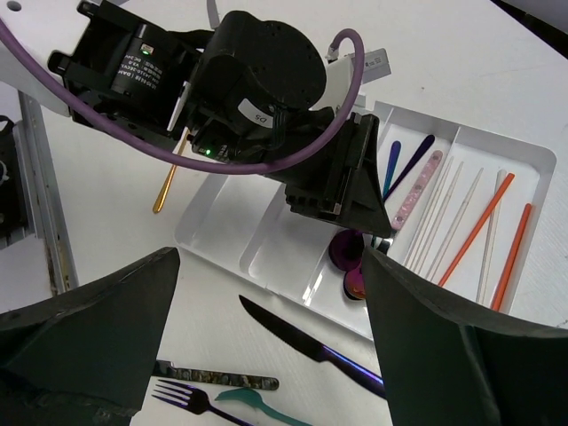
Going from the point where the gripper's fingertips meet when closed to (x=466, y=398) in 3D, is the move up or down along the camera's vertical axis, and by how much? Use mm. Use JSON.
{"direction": "down", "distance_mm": 19}

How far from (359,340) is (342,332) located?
0.020 meters

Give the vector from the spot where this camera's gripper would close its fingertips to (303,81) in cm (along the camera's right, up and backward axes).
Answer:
(1.8, 9.9, -5.9)

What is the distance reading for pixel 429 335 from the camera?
83mm

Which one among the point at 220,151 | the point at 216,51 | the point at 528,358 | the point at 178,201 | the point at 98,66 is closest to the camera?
the point at 528,358

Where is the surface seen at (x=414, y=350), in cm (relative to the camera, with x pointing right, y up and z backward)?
(3.5, -3.5, -9.2)

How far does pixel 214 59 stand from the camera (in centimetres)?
19.3

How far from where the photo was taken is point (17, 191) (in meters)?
0.531

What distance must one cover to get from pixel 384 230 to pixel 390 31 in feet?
1.132

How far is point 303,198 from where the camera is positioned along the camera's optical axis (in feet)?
1.041

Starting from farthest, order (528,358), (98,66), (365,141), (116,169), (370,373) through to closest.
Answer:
(116,169)
(370,373)
(365,141)
(98,66)
(528,358)

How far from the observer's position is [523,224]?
1.217 ft

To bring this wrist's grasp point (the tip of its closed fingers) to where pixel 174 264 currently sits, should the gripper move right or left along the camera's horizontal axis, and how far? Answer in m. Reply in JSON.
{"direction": "left", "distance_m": 0.040}

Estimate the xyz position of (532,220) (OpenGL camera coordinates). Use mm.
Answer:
(264, -2, -365)

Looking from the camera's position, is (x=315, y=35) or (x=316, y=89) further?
(x=315, y=35)

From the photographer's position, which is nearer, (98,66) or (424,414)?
(424,414)

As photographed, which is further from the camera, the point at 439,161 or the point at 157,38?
the point at 439,161

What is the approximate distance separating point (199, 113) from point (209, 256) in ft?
0.754

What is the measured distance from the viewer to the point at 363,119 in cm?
29.8

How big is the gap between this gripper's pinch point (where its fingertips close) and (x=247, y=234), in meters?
0.287

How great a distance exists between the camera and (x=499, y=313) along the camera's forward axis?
8.2 cm

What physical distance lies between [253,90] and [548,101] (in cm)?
41.7

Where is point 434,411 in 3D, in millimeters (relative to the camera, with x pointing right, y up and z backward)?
(35, -46, -81)

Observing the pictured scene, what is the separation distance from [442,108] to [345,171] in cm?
24.6

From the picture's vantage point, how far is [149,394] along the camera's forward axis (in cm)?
38.6

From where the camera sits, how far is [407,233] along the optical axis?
394mm

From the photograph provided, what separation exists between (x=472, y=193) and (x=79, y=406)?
418 mm
